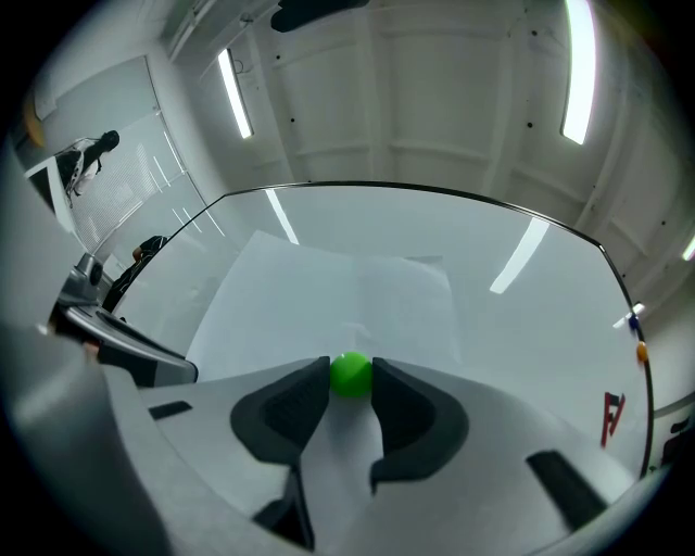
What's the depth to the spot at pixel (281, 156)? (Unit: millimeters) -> 2364 millimeters
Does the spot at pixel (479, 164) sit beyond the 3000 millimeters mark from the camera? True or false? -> false
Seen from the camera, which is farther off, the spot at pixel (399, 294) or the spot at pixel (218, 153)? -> the spot at pixel (218, 153)
